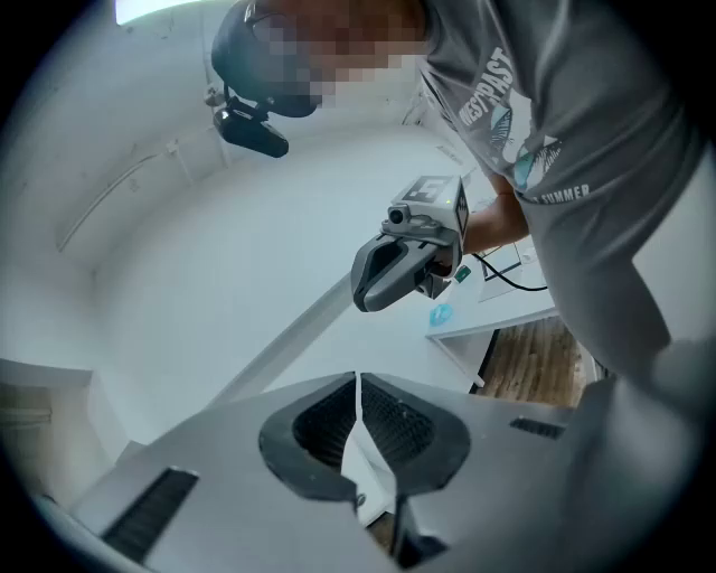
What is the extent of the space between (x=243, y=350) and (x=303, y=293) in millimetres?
431

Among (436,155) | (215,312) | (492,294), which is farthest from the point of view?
(436,155)

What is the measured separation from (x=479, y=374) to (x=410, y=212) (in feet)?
5.311

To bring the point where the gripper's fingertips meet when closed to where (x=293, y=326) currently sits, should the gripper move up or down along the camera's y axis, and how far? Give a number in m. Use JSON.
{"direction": "down", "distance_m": 0.160}

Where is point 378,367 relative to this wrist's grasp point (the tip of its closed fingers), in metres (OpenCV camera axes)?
(0.117, 0.451, 0.884)

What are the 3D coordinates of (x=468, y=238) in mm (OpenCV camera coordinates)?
(186, -83, 253)

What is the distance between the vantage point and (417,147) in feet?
5.642

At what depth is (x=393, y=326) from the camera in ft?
3.582

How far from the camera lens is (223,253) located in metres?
0.808

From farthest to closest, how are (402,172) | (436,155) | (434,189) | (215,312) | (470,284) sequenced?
(436,155)
(402,172)
(470,284)
(215,312)
(434,189)

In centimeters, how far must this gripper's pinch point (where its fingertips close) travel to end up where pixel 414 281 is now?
9.2

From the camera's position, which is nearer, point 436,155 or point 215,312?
point 215,312

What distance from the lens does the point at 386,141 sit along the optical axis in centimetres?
156.3

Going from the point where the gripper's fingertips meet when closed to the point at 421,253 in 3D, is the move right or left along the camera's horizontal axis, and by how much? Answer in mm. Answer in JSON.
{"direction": "right", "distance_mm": 57}

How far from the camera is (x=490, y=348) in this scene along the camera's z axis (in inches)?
49.68

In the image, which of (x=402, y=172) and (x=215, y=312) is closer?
(x=215, y=312)

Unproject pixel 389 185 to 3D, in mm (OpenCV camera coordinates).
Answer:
(267, -878, 1310)

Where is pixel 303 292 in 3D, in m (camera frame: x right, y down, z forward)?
(-0.293, 0.029, 0.875)

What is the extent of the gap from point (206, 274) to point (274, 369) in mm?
664

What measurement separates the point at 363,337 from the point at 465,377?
0.952m

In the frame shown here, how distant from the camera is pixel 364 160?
1339mm

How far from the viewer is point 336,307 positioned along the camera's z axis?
102.0 centimetres

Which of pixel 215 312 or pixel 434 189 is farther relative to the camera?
pixel 215 312

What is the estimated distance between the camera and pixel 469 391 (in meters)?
1.115

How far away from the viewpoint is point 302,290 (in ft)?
2.873

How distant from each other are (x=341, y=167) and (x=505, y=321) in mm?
1581

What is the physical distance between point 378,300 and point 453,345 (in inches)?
51.90
